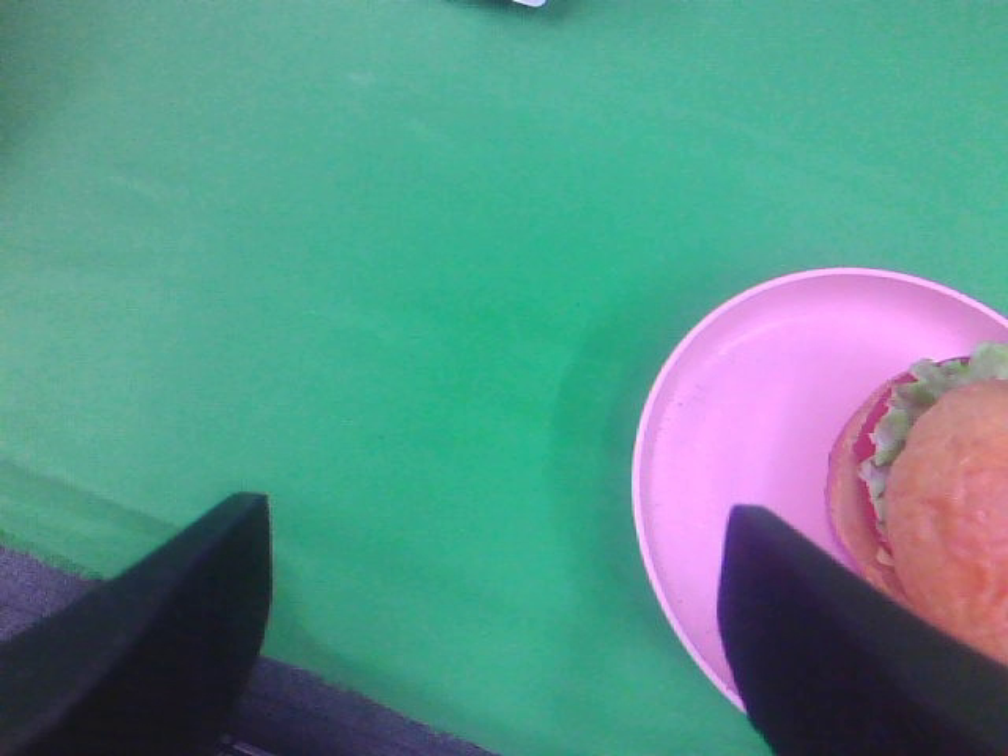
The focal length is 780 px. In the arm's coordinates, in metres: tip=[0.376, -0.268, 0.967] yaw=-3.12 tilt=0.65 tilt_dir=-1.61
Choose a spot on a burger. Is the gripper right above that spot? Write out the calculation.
Burger: at (945, 504)
Where the gripper would land: (467, 568)
Offset right in the image ~ 0.153 m
Offset up in the image ~ 0.021 m
Image right, in the arm's axes = (cos(yaw), sin(yaw)) = (cos(-3.12), sin(-3.12)) = (-1.000, -0.022)
Image up, in the arm's axes = (-sin(yaw), cos(yaw)) = (0.022, -1.000)
Move = offset right * image right + offset up * image up = 0.153 * (-1.000, -0.022) + 0.021 * (0.022, -1.000) = (-0.153, -0.024) m
Goal = tip + move = (0.376, -0.268) + (-0.153, -0.024) = (0.223, -0.292) m
Distance to move = sqrt((-0.153)**2 + (-0.024)**2) = 0.155 m
Lined up (within 0.02 m)? 0.155 >= 0.02, so no
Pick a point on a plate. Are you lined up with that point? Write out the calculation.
Plate: at (725, 427)
Where the gripper would land: (467, 568)
Offset right in the image ~ 0.114 m
Offset up in the image ~ 0.062 m
Image right, in the arm's axes = (cos(yaw), sin(yaw)) = (cos(-3.12), sin(-3.12)) = (-1.000, -0.022)
Image up, in the arm's axes = (-sin(yaw), cos(yaw)) = (0.022, -1.000)
Move = offset right * image right + offset up * image up = 0.114 * (-1.000, -0.022) + 0.062 * (0.022, -1.000) = (-0.113, -0.065) m
Goal = tip + move = (0.376, -0.268) + (-0.113, -0.065) = (0.263, -0.333) m
Distance to move = sqrt((-0.113)**2 + (-0.065)**2) = 0.130 m
Lined up (within 0.02 m)? 0.130 >= 0.02, so no
